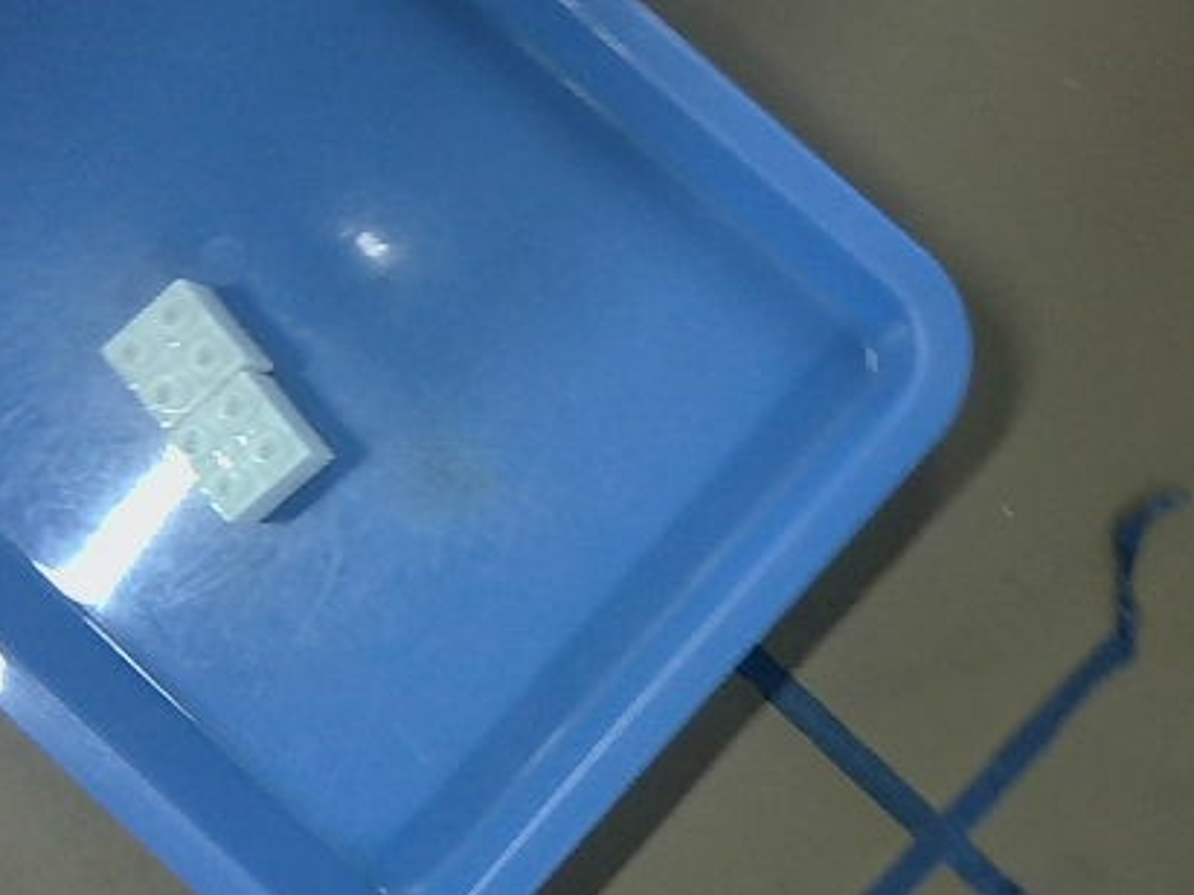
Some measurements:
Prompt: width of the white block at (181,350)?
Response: 3.5cm

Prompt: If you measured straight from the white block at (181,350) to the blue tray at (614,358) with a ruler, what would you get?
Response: 12.4cm

